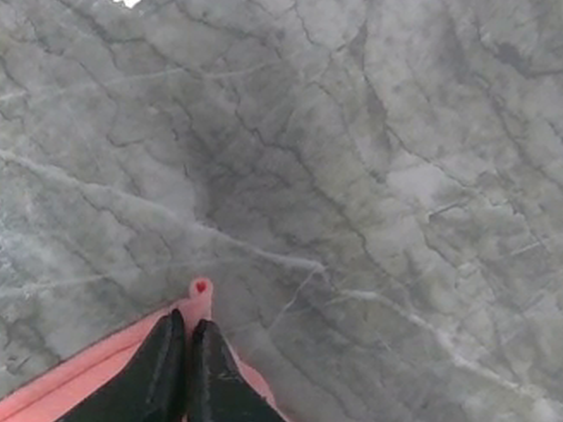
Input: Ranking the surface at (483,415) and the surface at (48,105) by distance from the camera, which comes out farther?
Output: the surface at (483,415)
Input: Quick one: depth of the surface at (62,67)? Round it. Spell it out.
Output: fourteen centimetres
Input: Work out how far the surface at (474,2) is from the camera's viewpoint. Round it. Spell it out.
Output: fifteen centimetres
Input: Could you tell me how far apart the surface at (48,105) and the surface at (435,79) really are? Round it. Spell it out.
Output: eight centimetres
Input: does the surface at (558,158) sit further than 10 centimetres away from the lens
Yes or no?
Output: yes
